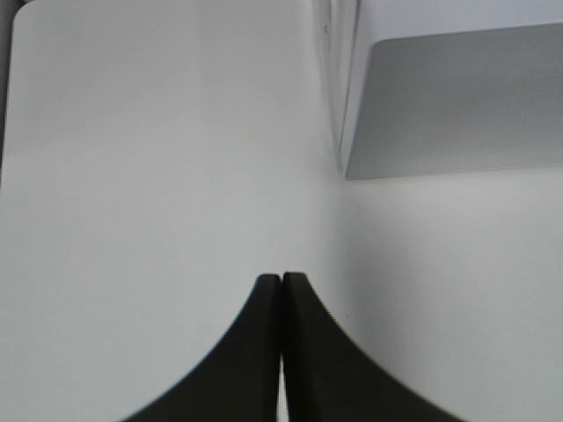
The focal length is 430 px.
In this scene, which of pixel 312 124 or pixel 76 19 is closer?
pixel 312 124

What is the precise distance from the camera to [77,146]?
48.3cm

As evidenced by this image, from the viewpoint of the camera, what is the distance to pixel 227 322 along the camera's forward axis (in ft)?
1.39

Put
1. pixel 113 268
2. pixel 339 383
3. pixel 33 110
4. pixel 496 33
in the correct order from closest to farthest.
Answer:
pixel 339 383
pixel 496 33
pixel 113 268
pixel 33 110

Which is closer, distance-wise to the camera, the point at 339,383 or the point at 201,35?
the point at 339,383

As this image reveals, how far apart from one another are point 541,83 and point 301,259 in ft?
0.84

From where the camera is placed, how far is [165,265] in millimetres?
443

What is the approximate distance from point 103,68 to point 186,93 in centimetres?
10.5

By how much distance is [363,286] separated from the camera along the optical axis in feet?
1.38

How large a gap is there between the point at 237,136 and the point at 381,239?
185 millimetres

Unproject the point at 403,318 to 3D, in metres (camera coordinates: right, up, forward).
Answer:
(0.116, -0.119, 0.409)

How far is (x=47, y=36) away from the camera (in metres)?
0.52

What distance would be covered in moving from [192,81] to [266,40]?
0.10 metres

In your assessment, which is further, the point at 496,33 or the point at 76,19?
the point at 76,19

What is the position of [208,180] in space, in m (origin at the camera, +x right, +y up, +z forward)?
(-0.076, 0.012, 0.459)

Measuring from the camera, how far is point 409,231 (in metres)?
0.43

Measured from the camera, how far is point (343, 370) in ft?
0.24

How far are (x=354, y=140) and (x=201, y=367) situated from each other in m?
0.27

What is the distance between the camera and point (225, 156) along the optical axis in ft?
1.52

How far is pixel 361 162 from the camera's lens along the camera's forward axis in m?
0.38

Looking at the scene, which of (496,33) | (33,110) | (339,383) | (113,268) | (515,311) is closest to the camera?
(339,383)

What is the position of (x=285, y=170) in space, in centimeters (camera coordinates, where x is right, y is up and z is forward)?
(0.6, 2.3, 45.3)

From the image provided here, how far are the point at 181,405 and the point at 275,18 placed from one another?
48.8 cm
